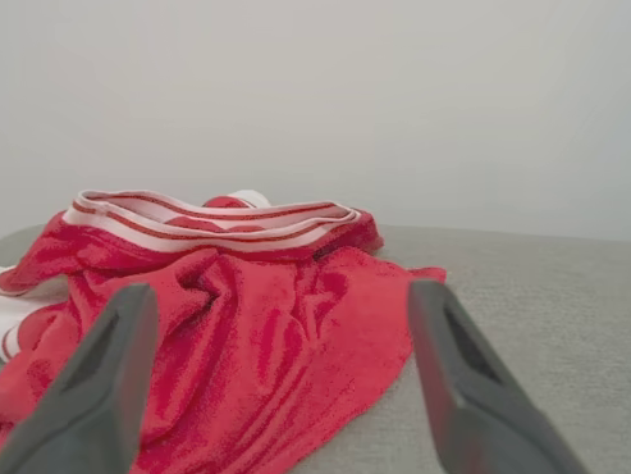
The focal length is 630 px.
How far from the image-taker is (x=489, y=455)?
0.072 meters

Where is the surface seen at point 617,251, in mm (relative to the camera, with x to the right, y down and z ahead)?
(199, 9, 424)

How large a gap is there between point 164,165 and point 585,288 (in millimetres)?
436

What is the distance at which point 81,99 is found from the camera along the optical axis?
2.047 ft

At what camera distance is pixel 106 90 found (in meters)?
0.620

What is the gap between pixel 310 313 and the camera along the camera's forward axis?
0.320 m

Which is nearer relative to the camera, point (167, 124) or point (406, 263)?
point (406, 263)

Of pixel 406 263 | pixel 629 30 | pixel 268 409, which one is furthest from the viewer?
pixel 629 30

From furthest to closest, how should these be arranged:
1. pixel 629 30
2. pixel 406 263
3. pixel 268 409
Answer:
pixel 629 30 > pixel 406 263 > pixel 268 409

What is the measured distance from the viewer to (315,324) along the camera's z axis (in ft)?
1.034

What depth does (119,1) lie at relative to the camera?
57.9cm

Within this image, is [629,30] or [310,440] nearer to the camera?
[310,440]

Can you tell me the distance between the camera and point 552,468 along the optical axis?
0.225ft

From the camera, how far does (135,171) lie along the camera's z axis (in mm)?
661

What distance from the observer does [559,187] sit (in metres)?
0.660

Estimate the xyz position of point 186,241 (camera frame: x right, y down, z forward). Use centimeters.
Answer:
(-7.0, 0.2, 33.3)

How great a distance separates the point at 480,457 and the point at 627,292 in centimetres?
34.8

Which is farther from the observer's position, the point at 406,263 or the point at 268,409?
the point at 406,263

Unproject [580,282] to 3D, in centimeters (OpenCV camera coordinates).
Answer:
(16.0, 2.7, 39.1)

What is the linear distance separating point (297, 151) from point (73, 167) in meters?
0.241

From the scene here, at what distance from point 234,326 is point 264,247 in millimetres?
71

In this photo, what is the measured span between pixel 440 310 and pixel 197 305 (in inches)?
8.92

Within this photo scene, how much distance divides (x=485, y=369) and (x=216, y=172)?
1.960 feet
